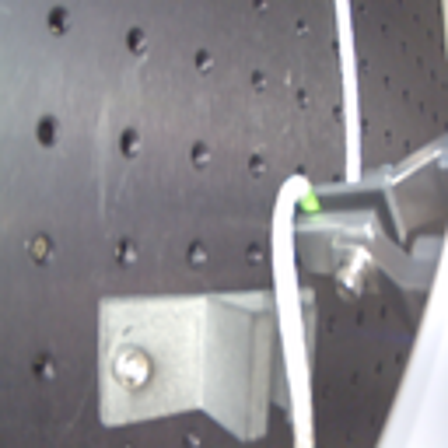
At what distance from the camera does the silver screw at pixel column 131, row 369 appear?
0.097m.
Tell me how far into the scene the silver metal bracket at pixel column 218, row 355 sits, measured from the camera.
0.110m.
